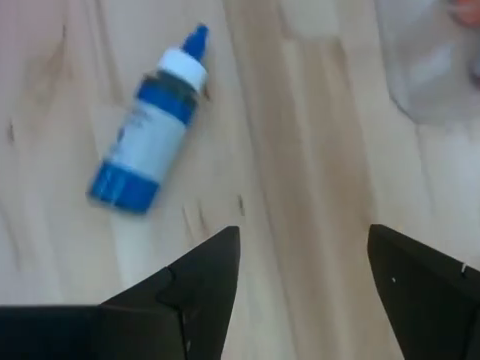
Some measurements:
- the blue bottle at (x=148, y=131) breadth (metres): 0.03
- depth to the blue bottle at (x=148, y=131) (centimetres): 17
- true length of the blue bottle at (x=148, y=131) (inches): 5
